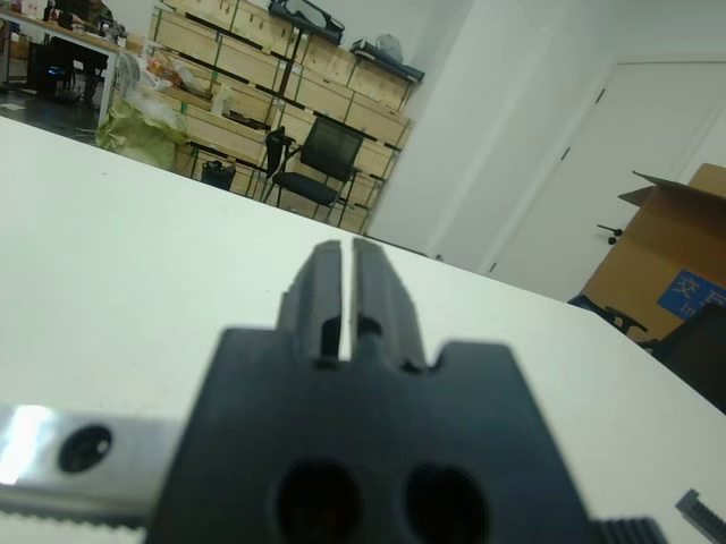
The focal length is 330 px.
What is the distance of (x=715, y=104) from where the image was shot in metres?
1.73

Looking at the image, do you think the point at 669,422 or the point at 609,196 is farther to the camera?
the point at 609,196

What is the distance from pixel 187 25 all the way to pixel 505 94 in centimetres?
251.0

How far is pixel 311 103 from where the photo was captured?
9.184 feet

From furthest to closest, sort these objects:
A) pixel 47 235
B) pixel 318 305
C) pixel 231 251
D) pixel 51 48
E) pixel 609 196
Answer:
pixel 51 48, pixel 609 196, pixel 231 251, pixel 47 235, pixel 318 305

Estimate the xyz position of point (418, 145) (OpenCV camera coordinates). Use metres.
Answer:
(0.626, -1.068, 2.791)

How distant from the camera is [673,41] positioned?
203.9cm

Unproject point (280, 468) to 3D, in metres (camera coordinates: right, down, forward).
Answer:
(-0.008, 0.026, 0.045)

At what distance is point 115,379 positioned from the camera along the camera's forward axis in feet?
0.66

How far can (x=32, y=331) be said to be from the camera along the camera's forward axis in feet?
0.68

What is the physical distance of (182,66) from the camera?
2.55 metres

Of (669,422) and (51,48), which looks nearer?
(669,422)

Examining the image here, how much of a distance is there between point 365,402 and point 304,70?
315.7 centimetres

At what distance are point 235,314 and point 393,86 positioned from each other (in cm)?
308.2

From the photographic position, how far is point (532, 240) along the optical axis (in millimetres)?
2724

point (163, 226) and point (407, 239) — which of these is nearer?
point (163, 226)

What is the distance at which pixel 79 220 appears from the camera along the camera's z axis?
337mm

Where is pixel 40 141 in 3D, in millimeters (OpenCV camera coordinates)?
(-424, -186, 460)

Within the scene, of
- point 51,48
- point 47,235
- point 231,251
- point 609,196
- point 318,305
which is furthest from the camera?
point 51,48

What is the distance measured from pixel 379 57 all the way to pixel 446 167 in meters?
1.03

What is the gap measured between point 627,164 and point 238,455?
2.97 metres

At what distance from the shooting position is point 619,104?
7.658 feet

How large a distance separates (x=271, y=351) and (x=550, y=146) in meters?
3.34
